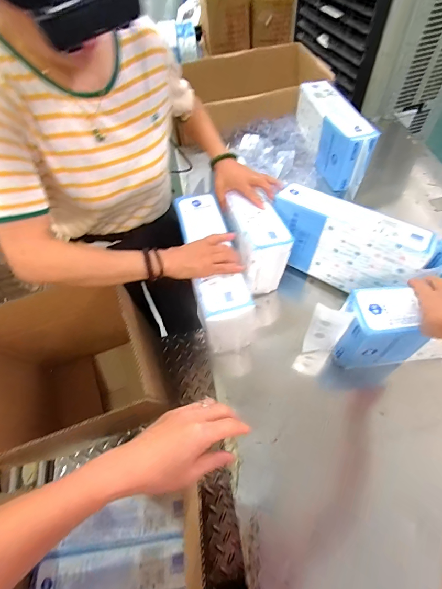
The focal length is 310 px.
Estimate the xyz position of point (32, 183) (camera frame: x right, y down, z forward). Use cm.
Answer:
(-29.2, -17.2, 47.7)

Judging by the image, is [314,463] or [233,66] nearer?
[314,463]

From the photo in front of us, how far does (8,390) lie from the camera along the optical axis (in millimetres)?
792

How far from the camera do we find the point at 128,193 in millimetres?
585

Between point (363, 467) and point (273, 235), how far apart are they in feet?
1.83

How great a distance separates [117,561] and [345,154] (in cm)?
106.3

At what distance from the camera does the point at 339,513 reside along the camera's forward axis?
66.6 centimetres

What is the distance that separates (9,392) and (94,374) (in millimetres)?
219

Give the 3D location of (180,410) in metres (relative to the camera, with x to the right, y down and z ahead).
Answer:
(-0.047, 0.135, 0.359)

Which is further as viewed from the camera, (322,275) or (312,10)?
(312,10)

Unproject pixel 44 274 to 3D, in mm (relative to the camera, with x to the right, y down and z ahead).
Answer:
(-277, -32, 483)

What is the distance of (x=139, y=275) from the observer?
0.53 meters

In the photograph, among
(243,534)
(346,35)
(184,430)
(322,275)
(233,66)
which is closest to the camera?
(184,430)

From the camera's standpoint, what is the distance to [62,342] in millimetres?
850

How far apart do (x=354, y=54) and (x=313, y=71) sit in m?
0.14

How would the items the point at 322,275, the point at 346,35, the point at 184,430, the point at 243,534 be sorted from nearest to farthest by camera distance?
1. the point at 184,430
2. the point at 243,534
3. the point at 322,275
4. the point at 346,35

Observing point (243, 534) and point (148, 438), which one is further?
point (243, 534)

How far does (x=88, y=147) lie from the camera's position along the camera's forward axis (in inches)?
19.96

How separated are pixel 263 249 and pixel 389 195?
1049mm

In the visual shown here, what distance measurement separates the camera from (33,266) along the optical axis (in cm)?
47.1

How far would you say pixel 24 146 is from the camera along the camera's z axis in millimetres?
460

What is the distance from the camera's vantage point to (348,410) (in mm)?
769

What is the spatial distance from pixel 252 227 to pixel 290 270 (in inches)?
9.34
